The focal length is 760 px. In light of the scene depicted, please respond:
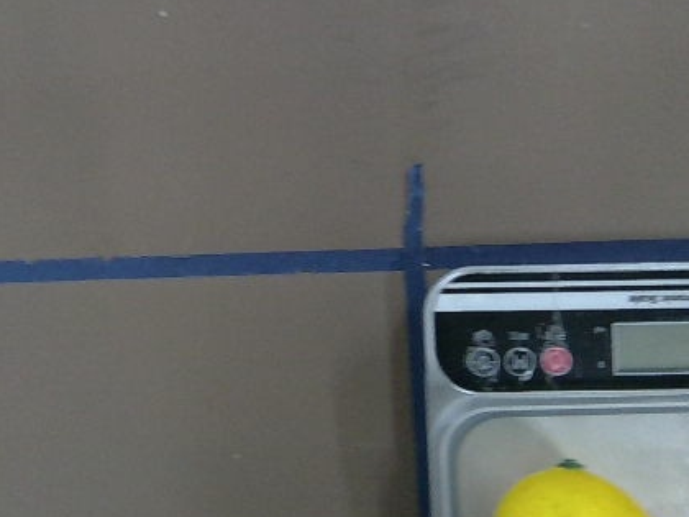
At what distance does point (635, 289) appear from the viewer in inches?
12.41

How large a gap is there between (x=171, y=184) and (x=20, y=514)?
161 mm

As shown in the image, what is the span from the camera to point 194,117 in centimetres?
32.5

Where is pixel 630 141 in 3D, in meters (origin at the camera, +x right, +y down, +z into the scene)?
(0.121, -0.049, 0.336)

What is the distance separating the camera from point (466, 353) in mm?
312

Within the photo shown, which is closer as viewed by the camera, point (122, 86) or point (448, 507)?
point (448, 507)

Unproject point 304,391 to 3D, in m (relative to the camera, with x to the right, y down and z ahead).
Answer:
(-0.018, 0.058, 0.330)

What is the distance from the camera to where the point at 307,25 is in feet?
1.07

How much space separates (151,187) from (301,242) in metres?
0.07

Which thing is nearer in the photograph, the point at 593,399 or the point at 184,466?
the point at 593,399

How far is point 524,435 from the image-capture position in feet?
0.98

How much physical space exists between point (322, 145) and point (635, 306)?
14.4cm

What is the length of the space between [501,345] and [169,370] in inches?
5.54

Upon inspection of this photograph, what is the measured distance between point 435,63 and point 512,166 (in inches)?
2.16

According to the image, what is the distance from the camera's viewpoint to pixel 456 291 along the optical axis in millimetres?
311

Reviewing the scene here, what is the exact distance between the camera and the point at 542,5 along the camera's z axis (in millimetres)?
332

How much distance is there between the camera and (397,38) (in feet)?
1.08

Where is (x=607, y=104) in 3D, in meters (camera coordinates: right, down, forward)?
(0.111, -0.065, 0.335)

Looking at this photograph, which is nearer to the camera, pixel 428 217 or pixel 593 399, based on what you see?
pixel 593 399

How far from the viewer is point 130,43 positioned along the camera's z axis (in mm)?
322

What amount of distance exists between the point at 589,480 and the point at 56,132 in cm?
25.6
